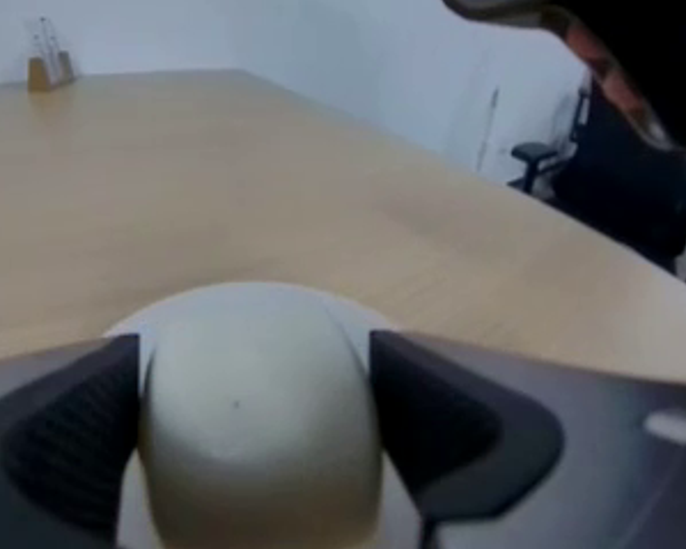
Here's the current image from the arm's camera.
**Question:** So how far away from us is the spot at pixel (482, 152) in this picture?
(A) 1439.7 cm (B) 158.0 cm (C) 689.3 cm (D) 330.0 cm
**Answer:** B

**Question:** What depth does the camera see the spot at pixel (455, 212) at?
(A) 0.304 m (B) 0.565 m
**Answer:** A

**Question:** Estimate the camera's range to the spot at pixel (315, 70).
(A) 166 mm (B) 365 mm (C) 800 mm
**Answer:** C

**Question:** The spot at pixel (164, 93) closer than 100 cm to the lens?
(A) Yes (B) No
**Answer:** A

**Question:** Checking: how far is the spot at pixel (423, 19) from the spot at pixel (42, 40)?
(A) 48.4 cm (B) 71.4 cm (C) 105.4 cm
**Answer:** C

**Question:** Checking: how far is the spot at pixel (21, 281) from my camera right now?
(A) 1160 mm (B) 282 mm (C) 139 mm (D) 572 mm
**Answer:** C

